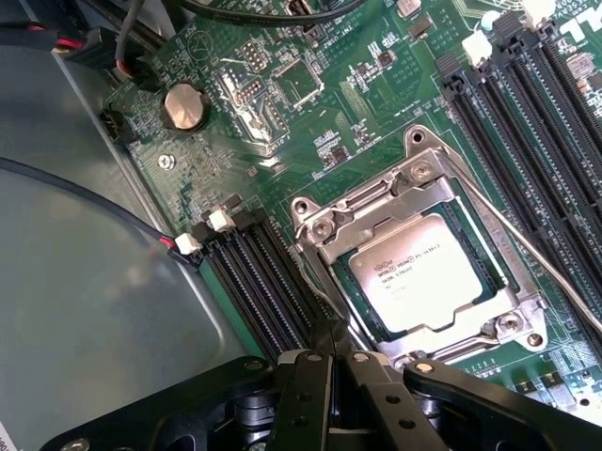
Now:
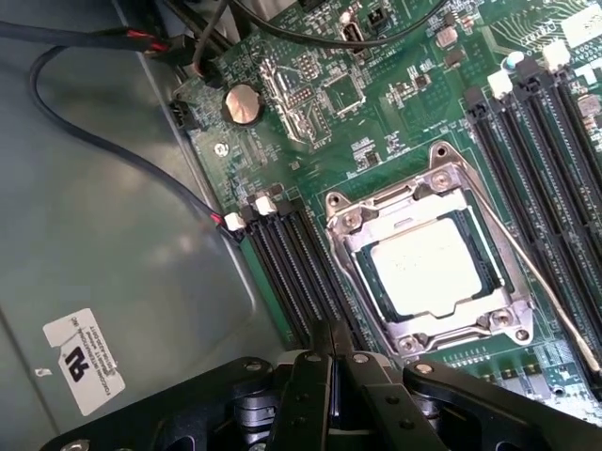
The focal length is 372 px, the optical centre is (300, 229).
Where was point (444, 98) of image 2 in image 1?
[414, 75]
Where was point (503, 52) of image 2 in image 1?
[475, 15]
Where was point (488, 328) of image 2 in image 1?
[495, 336]
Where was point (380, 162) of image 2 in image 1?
[349, 156]
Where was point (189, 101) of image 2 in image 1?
[124, 111]
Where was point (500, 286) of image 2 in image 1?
[504, 285]
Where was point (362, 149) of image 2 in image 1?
[327, 144]
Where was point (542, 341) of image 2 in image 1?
[558, 345]
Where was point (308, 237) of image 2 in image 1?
[276, 252]
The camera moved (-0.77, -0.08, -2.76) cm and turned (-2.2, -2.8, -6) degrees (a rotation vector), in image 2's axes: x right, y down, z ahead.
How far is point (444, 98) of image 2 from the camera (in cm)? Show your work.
Same point in image 1: (414, 75)
Lens distortion: small
Without the rotation = (414, 75) rotated by (2.2, 2.8, 6) degrees = (453, 69)
Shift in y = 69 - 98 = -29 px
Pixels from centre = 69 - 229 = -160 px
Depth = (focal length × move down - pixels from centre × move ahead) / shift = (372 × (-0.08) - (-160) × (-2.76)) / (-29) = (-29.76 - 441.6) / (-29) = -471.36 / (-29) = 16.3 cm
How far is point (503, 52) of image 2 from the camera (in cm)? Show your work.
Same point in image 1: (475, 15)
Lens distortion: small
Without the rotation = (475, 15) rotated by (2.2, 2.8, 6) degrees = (526, 11)
Shift in y = 11 - 52 = -41 px
Pixels from centre = 11 - 229 = -218 px
Depth = (focal length × move down - pixels from centre × move ahead) / shift = (372 × (-0.08) - (-218) × (-2.76)) / (-41) = (-29.76 - 601.68) / (-41) = -631.44 / (-41) = 15.4 cm
